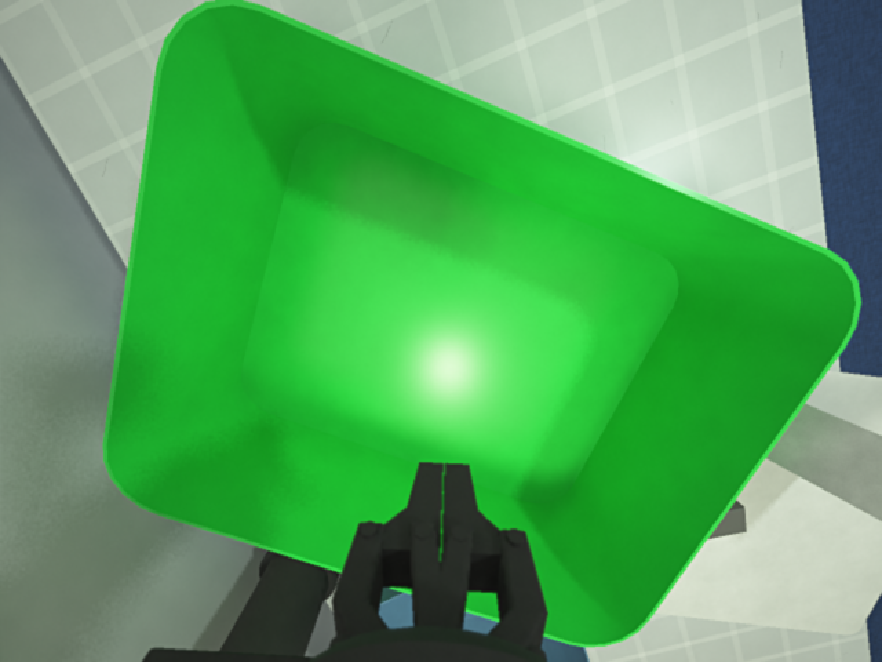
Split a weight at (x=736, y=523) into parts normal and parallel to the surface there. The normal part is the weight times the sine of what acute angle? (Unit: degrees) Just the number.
90
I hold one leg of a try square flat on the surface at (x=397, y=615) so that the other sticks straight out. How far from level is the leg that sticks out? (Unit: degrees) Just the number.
49
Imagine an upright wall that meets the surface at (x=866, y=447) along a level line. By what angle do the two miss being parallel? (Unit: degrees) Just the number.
38
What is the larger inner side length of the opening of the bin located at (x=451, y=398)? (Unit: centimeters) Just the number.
37.1
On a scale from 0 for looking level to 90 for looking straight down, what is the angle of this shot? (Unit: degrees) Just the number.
76
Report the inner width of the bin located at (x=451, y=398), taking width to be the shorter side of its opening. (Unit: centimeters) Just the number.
28.6
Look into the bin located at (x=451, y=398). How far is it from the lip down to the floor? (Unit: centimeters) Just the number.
13.2
